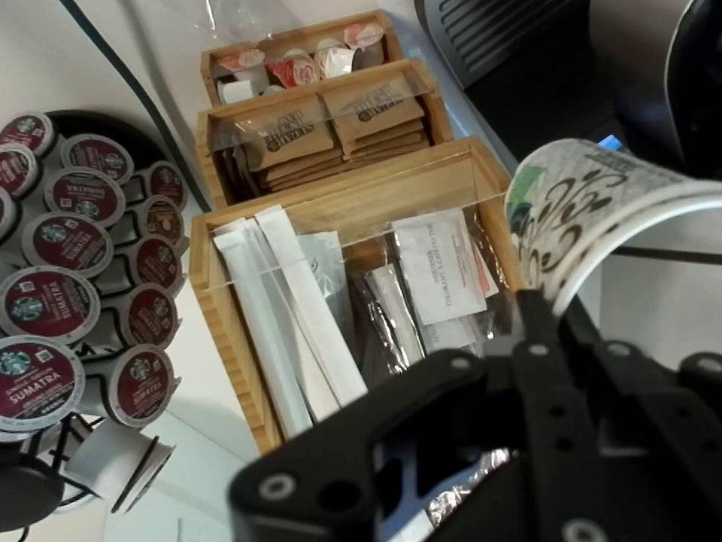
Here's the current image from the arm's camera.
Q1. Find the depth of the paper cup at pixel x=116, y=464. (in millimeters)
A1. around 328 millimeters

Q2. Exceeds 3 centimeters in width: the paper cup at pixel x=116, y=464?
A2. yes

